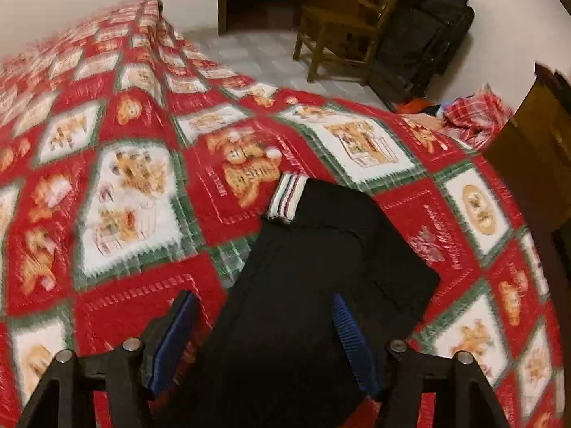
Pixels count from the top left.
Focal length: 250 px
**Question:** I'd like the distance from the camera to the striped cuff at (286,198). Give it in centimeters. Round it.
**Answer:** roughly 15 centimeters

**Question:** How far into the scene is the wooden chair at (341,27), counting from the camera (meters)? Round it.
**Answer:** roughly 0.97 meters

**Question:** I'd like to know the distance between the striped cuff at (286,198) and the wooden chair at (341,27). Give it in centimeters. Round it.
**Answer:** roughly 141 centimeters

